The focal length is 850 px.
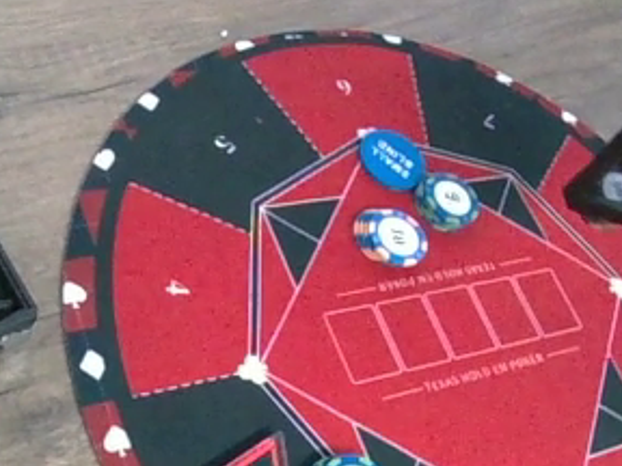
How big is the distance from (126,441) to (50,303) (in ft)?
0.280

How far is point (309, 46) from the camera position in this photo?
0.623 m

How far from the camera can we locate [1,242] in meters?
0.442

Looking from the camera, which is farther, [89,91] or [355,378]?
[89,91]

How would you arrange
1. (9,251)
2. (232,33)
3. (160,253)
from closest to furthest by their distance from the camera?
(9,251)
(160,253)
(232,33)

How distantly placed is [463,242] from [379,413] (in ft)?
0.495

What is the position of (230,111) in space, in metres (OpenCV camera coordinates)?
(-0.053, -0.078, 0.558)

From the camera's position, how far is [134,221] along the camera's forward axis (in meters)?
0.481

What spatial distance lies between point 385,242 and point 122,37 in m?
0.217

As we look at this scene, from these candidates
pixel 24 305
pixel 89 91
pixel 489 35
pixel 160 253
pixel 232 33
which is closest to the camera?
pixel 24 305

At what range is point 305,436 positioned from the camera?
448 millimetres

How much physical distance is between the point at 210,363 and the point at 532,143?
33.1 cm

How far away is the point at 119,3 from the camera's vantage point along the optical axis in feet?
1.886

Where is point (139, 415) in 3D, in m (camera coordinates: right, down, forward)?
(-0.087, 0.092, 0.416)

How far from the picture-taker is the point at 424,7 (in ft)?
2.315

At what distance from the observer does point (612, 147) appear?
1.593 ft

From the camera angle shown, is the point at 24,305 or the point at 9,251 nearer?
the point at 24,305

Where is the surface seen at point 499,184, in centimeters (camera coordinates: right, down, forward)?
(13.2, -3.3, 62.2)

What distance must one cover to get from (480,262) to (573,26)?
0.303 m

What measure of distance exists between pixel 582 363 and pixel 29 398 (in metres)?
0.350

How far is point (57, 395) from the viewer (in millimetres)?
407

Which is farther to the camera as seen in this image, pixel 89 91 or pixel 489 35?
pixel 489 35

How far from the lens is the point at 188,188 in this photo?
50.9 centimetres
